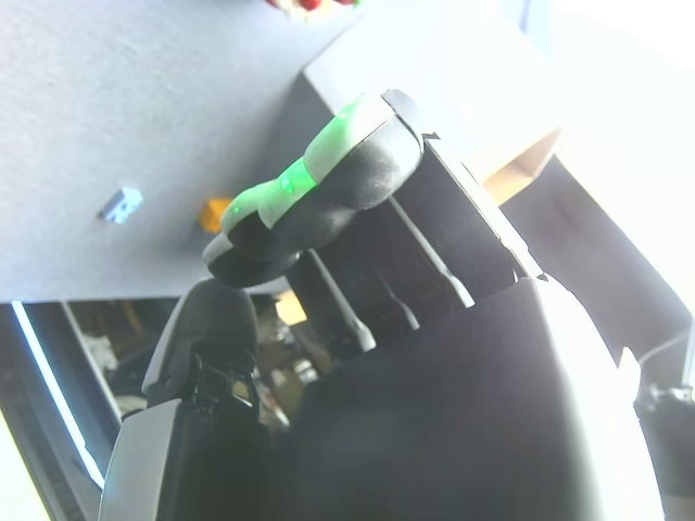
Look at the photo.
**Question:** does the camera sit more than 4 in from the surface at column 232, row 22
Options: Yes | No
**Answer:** Yes

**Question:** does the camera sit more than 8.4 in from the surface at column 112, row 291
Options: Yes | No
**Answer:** Yes

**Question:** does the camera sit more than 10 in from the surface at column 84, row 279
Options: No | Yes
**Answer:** Yes

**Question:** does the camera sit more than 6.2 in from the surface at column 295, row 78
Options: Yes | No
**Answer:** Yes

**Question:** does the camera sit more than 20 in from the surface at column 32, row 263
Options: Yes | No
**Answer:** No

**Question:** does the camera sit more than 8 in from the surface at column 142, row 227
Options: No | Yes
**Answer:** Yes

